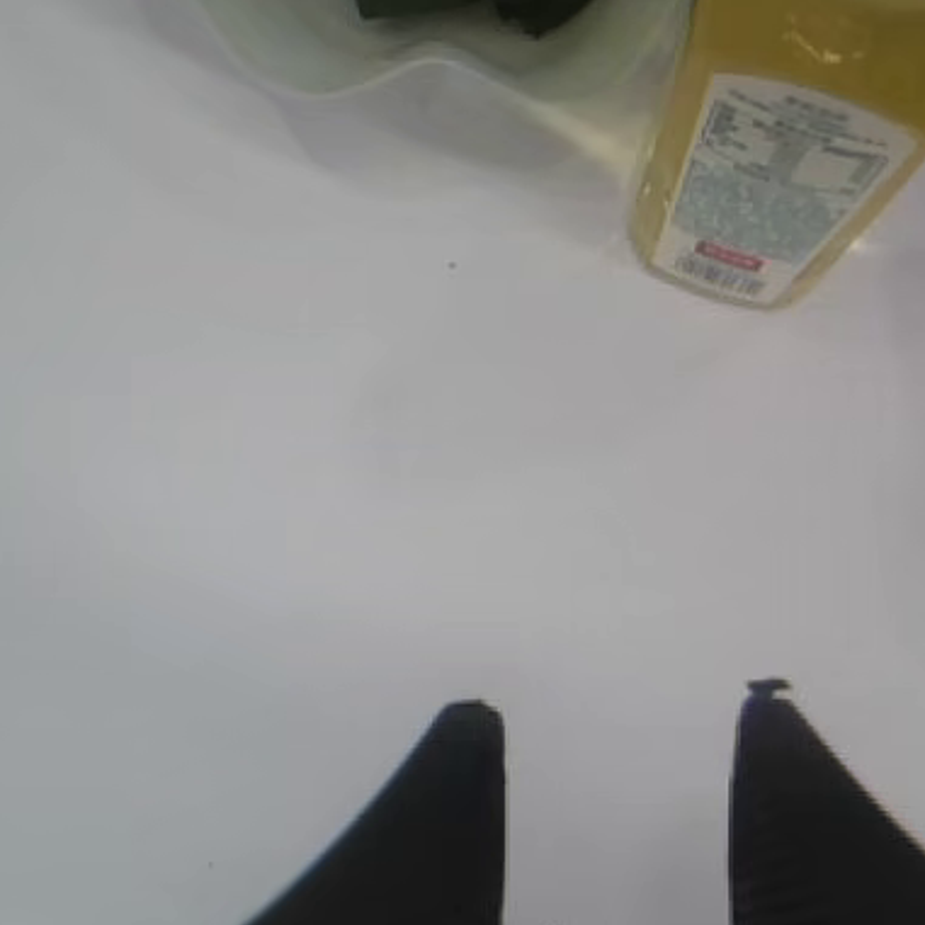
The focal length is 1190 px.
My fingers need to get to the bottle near (829,76). Left or right, up or down, forward or back, by how much each?
right 1.6 inches, up 2.4 inches, forward 5.3 inches

